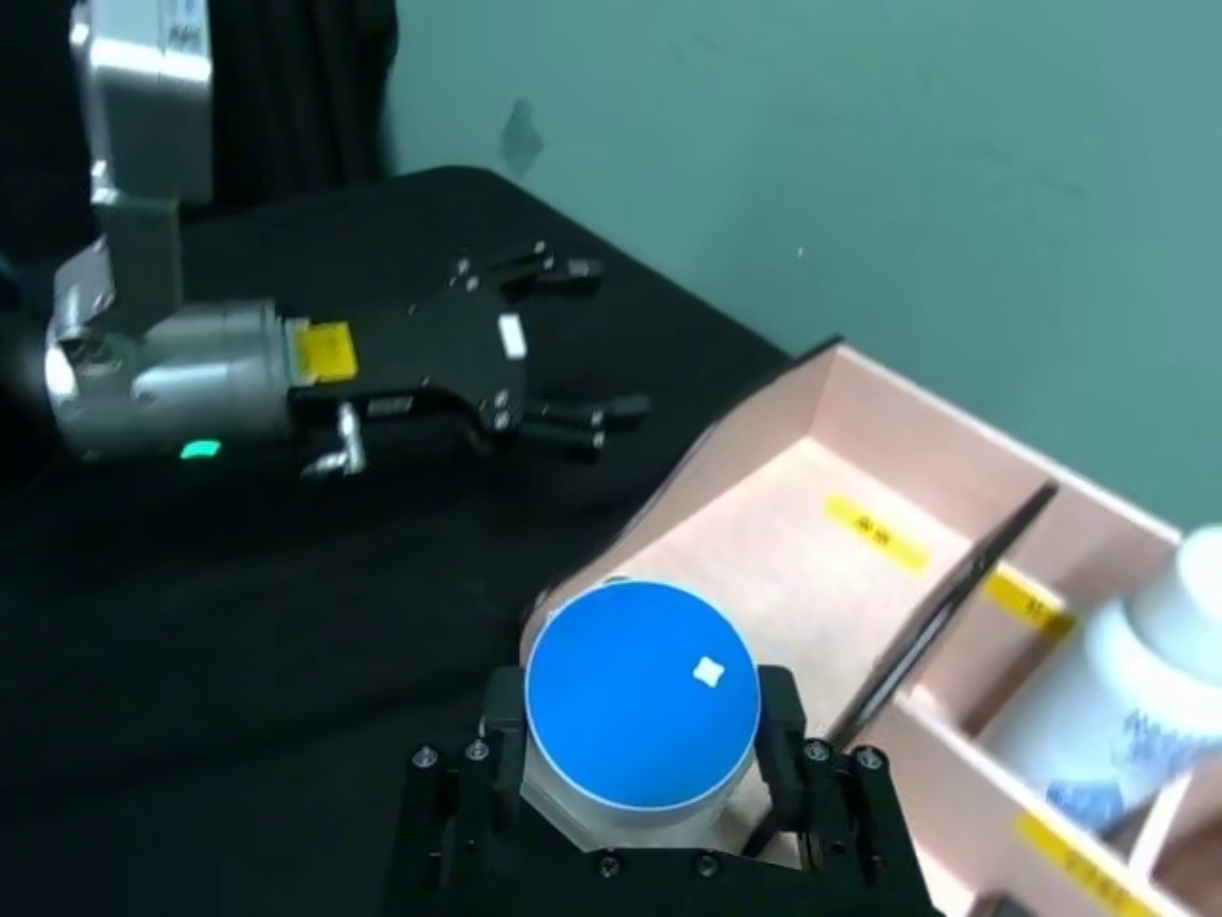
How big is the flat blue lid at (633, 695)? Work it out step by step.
Real span ≈ 4.6 cm
Opposite edges: (526, 695), (758, 695)
Apparent span = 758 − 526 = 232 px
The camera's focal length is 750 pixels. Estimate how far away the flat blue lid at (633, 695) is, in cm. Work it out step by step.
Distance = focal length × real span ÷ apparent span = 750 × 4.6 ÷ 232 = 14.9 cm
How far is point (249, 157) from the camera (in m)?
0.87
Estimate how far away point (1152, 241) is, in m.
0.38
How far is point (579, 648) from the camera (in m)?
0.15
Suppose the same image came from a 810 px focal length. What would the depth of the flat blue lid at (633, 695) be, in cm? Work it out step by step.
Distance = focal length × real span ÷ apparent span = 810 × 4.6 ÷ 232 = 16.1 cm
